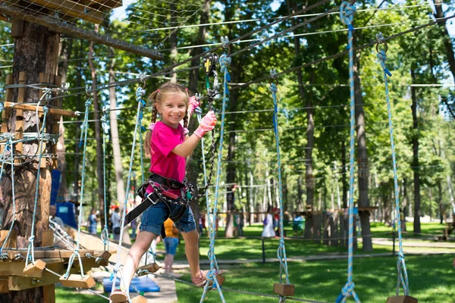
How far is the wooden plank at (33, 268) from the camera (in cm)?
460.5
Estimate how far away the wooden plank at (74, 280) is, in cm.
420.7
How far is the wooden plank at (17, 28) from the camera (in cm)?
516.8
